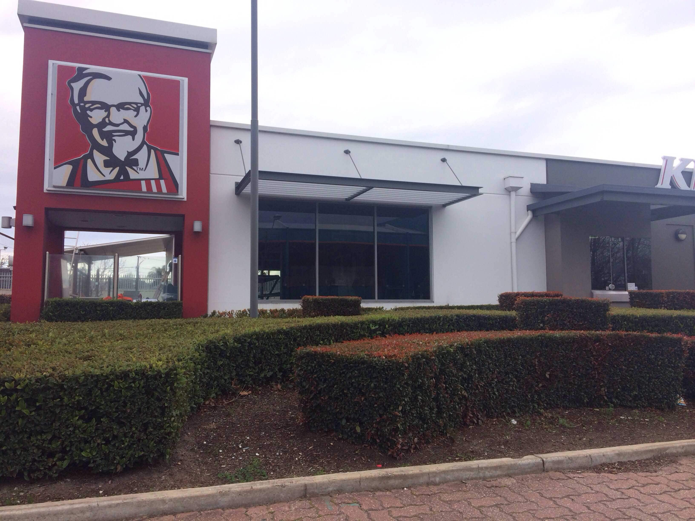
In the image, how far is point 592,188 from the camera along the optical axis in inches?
569

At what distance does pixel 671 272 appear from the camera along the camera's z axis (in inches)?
744

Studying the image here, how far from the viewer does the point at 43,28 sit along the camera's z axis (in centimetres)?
1254

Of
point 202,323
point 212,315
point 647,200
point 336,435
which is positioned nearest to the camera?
point 336,435

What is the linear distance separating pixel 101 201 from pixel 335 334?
8.14m

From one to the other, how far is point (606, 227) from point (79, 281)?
16528 mm

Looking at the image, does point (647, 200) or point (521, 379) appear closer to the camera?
point (521, 379)

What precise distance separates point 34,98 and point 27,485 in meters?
11.6

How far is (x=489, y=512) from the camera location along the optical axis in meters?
3.72

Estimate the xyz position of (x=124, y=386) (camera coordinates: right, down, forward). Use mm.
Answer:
(-1750, 990, 3926)

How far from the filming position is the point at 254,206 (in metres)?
9.25

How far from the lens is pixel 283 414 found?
18.5ft

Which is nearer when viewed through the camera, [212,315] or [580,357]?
[580,357]

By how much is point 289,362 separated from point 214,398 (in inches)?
48.8

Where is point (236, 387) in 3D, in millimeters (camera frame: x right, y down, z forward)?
(-1403, 1614, 6359)

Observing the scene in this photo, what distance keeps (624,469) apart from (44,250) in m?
12.9

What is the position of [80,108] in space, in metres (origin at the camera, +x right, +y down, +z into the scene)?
(-6.65, -3.79, 12.49)

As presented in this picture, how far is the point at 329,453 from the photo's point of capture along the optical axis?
4562mm

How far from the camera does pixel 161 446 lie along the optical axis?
4090mm

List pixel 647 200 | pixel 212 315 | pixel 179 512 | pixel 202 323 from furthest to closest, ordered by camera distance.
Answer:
1. pixel 647 200
2. pixel 212 315
3. pixel 202 323
4. pixel 179 512

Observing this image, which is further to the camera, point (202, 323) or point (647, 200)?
point (647, 200)

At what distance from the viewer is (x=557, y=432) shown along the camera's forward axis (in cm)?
548

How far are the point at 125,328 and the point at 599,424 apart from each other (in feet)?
20.5
